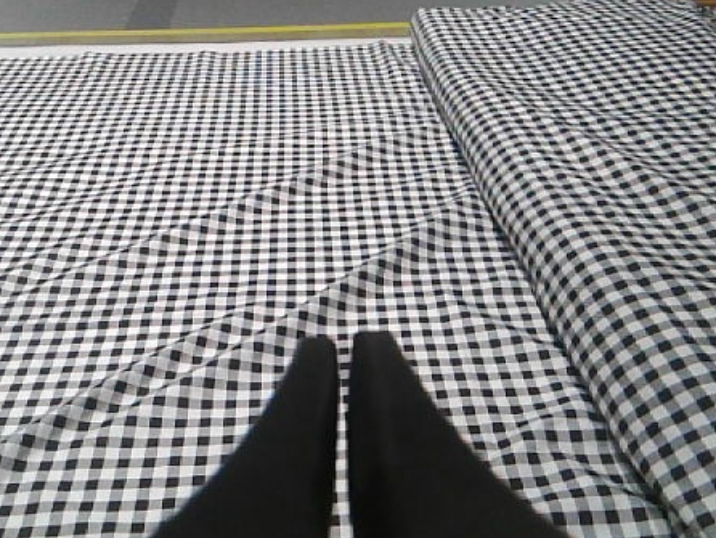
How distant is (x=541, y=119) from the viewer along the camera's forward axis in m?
0.987

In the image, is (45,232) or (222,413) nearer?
(222,413)

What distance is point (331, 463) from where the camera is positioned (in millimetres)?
83

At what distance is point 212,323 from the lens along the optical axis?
79.4 centimetres

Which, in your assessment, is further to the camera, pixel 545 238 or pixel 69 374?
pixel 545 238

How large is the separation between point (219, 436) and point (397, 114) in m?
0.652

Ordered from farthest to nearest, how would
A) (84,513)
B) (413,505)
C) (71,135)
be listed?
(71,135)
(84,513)
(413,505)

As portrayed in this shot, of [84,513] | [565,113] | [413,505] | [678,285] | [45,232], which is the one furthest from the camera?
[565,113]

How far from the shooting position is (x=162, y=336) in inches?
30.85

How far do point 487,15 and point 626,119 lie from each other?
435 millimetres

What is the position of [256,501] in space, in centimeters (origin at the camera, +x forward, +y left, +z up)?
(7.6, 0.9, -2.1)

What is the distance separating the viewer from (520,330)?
2.575ft

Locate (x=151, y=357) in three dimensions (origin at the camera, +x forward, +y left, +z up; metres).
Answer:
(0.750, 0.192, -0.082)

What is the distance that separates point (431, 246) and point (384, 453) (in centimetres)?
81.9

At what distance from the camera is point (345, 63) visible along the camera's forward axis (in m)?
1.368

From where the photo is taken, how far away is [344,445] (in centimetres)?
10.4

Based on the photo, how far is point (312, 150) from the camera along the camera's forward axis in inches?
43.24

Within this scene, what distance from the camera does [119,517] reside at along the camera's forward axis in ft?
2.032

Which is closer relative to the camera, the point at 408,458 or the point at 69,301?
the point at 408,458

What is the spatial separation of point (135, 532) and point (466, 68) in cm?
80.2

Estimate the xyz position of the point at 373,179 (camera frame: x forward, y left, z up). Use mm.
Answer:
(1023, -20, 116)

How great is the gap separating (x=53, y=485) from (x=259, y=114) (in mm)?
693

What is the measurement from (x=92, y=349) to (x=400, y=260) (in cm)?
33.1
